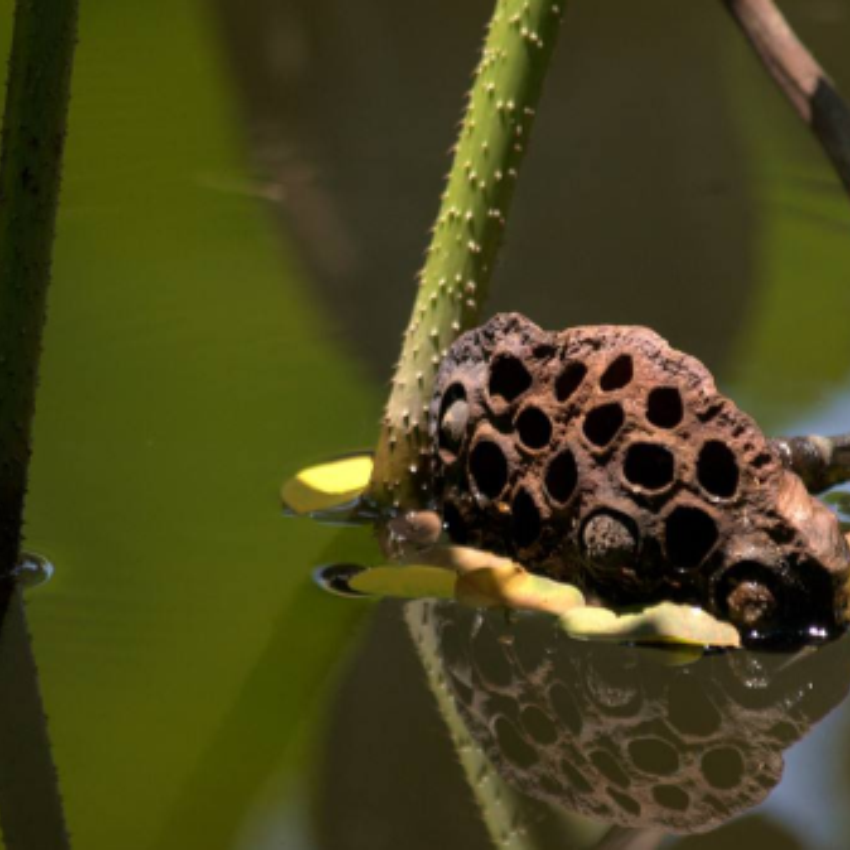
distance the dried lotus seed pod at pixel <631, 480> and the floating leaf at pixel <649, 626>
=> The distance from the dried lotus seed pod at pixel <631, 480> to the floating leaf at pixel <649, 626> is 3.2 cm.
Give me the depth of the floating leaf at pixel <649, 626>.
=> Measured from the camera, the floating leaf at pixel <649, 626> is 58.4 cm away.
How much is the distance from the spot at <29, 162> to the spot at <18, 662>?
=> In the real scene, the spot at <29, 162> and the spot at <18, 662> are separated by 10.7 cm, point to point.
